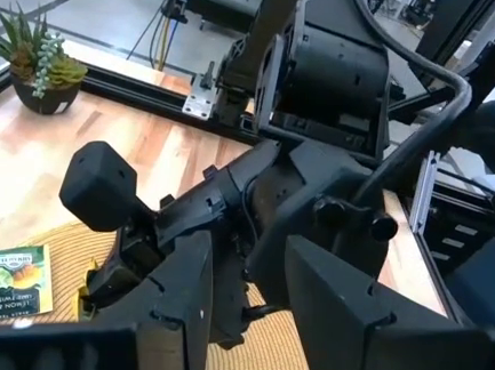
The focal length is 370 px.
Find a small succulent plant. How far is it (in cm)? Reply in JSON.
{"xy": [30, 48], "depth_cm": 52.0}
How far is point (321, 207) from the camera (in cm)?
16.1
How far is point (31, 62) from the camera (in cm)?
52.7
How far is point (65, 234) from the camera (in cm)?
41.8
